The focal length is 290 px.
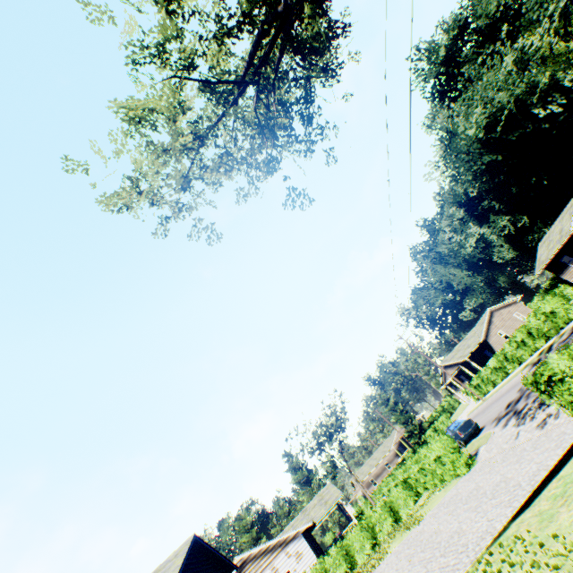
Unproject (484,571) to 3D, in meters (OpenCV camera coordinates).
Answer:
(4.28, 6.15, 6.18)

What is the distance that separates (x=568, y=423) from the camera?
9.85m

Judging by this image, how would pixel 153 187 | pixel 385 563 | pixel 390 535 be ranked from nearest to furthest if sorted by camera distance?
pixel 153 187
pixel 385 563
pixel 390 535

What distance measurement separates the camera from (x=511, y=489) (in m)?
8.92

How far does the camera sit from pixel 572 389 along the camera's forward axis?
8211 millimetres

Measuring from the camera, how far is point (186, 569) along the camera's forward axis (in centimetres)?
1449

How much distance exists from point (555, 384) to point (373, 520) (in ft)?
65.6

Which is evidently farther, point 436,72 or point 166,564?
point 436,72

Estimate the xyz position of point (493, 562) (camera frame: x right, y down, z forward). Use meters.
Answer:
(4.62, 6.16, 6.39)

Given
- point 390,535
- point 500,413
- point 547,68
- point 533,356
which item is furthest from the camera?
point 547,68

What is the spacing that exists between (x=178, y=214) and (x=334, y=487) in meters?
38.2

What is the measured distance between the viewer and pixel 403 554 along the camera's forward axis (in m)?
12.3

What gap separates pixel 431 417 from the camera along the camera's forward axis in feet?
196

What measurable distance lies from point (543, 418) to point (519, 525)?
7.33 m

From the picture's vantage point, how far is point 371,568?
15.1m

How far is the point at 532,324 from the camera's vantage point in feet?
85.8

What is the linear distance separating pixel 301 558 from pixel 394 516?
8408mm

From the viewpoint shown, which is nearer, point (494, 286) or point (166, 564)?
point (166, 564)

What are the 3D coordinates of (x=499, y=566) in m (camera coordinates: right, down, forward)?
(4.41, 5.80, 5.94)

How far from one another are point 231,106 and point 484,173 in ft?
170

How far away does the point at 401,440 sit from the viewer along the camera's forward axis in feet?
229

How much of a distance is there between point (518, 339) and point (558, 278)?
43.1 meters

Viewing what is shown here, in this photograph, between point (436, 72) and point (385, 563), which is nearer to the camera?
point (385, 563)
